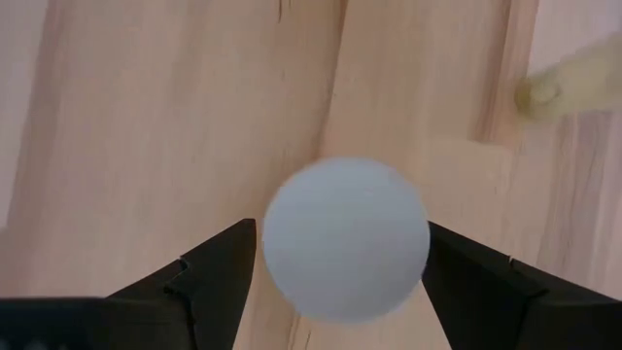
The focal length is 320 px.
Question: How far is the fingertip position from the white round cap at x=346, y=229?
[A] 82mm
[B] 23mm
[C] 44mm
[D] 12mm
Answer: [B] 23mm

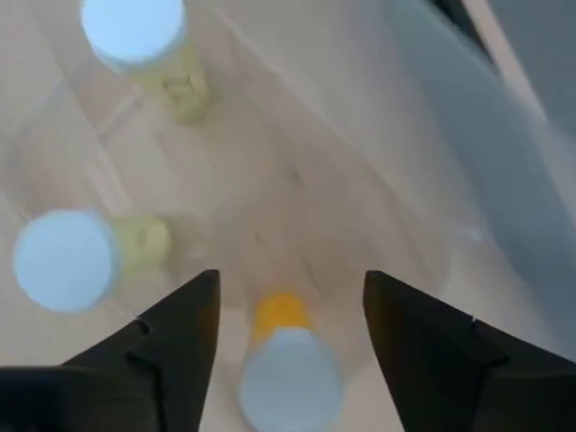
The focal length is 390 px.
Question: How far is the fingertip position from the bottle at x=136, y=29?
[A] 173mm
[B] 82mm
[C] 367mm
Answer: [B] 82mm

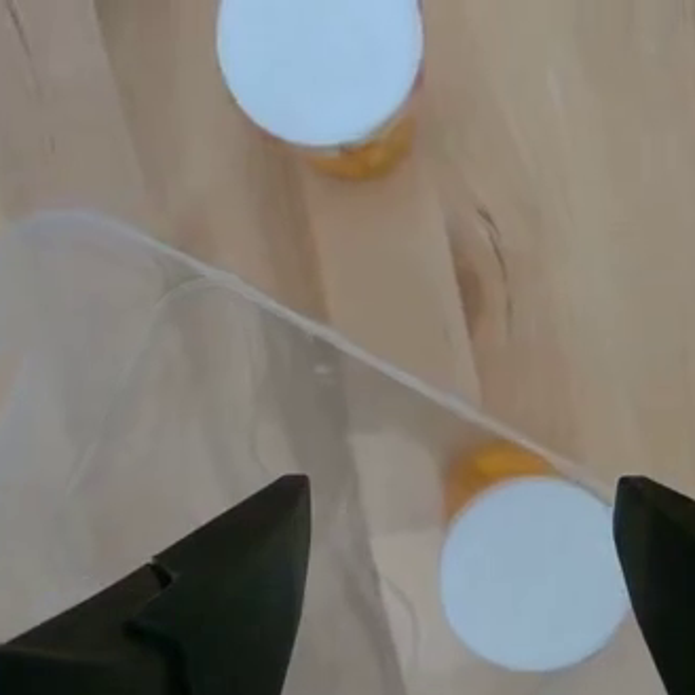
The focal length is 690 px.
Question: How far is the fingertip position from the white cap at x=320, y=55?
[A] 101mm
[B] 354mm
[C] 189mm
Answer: [A] 101mm

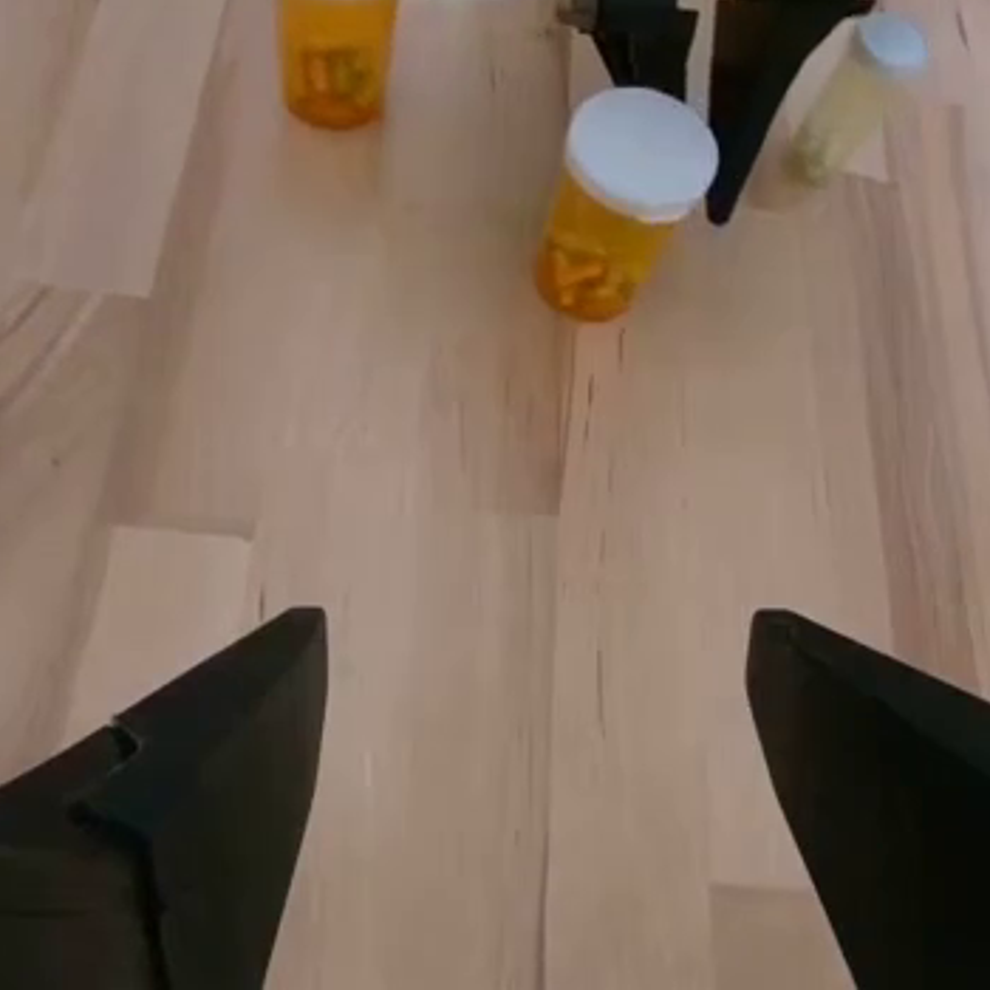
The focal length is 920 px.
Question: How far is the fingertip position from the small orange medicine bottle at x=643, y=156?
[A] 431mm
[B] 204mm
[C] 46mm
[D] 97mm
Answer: [B] 204mm

